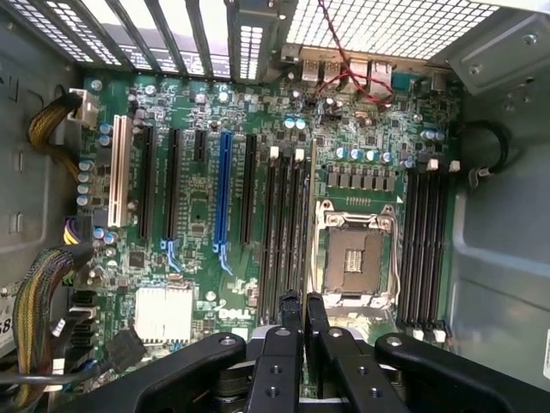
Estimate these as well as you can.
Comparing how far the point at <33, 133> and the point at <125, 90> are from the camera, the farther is the point at <125, 90>.
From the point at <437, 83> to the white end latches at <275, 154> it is 0.15 m.
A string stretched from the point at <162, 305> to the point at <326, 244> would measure 0.14 m.
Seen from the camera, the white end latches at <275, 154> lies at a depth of 0.27 m.
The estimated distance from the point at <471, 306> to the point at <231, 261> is 0.20 m.
